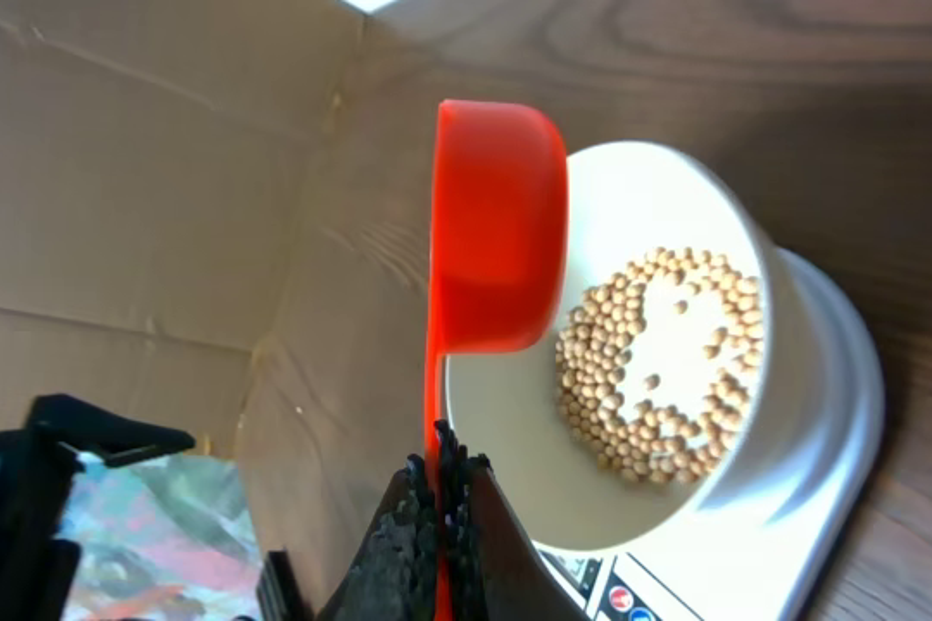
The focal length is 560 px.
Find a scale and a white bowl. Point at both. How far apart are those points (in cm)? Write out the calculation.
Scale: pixel (720, 570), depth ~ 23.5 cm
White bowl: pixel (651, 200), depth ~ 24.3 cm
Difference across the image ~ 16.0 cm
Depth difference = 24.3 - 23.5 = 0.8 cm
Straight-line distance = sqrt(difference across the image**2 + depth difference**2) = sqrt(16.0**2 + 0.8**2) = 16.0 cm
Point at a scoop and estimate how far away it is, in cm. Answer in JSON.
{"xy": [497, 200], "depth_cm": 10.7}
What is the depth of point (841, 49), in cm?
26.0
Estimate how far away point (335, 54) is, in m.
0.90
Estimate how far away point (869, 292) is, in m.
0.23
